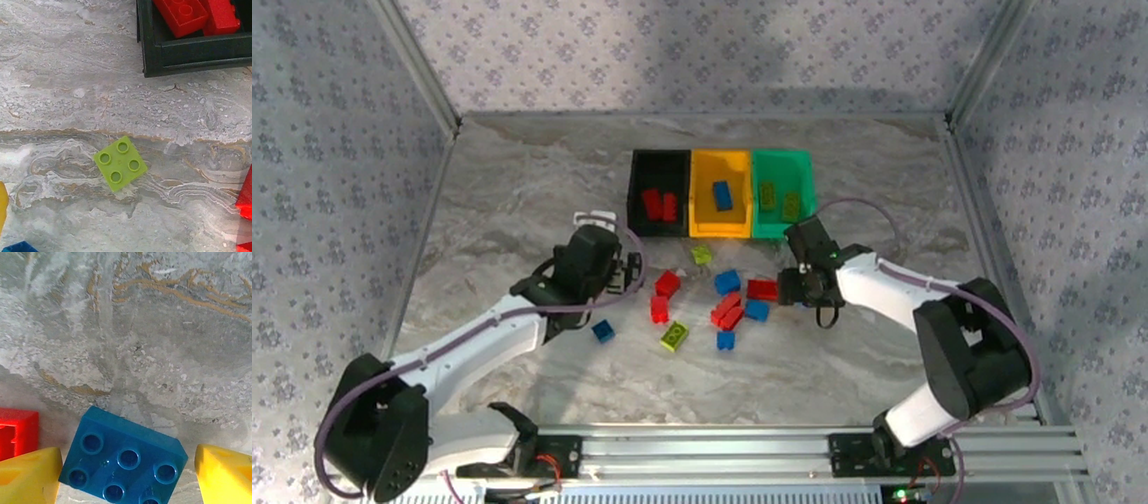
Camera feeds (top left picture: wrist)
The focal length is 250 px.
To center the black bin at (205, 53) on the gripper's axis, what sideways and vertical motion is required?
Move the gripper 6.2 cm to the right and 1.9 cm up.
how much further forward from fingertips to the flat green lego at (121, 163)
Close to 8.2 cm.
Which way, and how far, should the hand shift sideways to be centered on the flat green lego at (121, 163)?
Estimate: 0.6 cm to the left.
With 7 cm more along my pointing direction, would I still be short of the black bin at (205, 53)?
Yes
